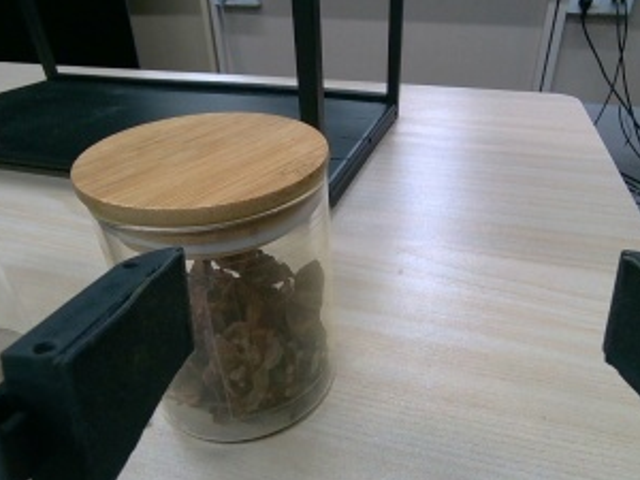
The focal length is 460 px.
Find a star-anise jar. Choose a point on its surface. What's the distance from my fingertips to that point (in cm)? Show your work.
Where the fingertips would meet: at (390, 271), depth ≈ 11.2 cm
Star-anise jar: at (201, 184), depth ≈ 11.0 cm
Ahead = object depth - fingertip depth = 11.0 - 11.2 = -0.2 cm
Right of the fingertips ≈ -4.5 cm
Down from the fingertips ≈ -2.1 cm
Total distance = sqrt(ahead^2 + right^2 + down^2) = sqrt((-0.2)^2 + (-4.5)^2 + (-2.1)^2) = 5.0 cm
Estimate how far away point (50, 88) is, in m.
0.48
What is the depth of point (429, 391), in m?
0.16
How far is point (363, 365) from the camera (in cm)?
17.4
